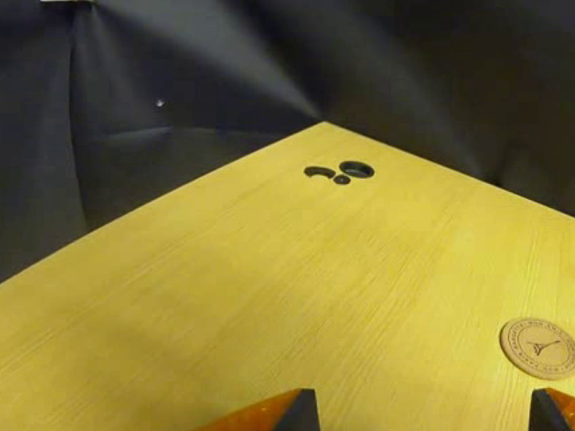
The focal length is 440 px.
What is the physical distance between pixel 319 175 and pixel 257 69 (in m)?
0.255

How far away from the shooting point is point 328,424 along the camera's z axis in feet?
0.870

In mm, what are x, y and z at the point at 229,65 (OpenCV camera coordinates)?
(-111, -275, 675)

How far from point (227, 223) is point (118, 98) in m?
0.381

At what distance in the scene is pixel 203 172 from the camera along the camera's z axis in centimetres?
75.2

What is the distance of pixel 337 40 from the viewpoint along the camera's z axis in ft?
2.025

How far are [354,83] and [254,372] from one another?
52.5cm

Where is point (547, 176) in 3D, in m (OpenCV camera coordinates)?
(0.394, -0.070, 0.570)

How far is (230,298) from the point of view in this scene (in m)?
0.363

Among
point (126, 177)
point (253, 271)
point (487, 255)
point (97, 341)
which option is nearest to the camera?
point (97, 341)

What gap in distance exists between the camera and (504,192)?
2.045 ft

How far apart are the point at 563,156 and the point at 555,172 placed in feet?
0.114

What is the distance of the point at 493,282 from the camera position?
1.379 ft

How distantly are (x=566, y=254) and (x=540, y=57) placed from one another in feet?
1.048

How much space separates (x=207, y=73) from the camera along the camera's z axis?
0.678m

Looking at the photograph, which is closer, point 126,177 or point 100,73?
point 100,73

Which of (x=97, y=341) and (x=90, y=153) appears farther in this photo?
(x=90, y=153)

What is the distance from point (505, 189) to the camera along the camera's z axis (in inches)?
24.68

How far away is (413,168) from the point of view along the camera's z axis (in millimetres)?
639

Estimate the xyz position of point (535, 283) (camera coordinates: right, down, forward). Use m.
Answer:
(0.277, 0.093, 0.426)

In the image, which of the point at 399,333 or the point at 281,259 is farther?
the point at 281,259

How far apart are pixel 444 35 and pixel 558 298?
0.436 m

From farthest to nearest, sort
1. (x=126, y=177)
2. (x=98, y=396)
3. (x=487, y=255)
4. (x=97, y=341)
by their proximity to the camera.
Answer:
(x=126, y=177), (x=487, y=255), (x=97, y=341), (x=98, y=396)
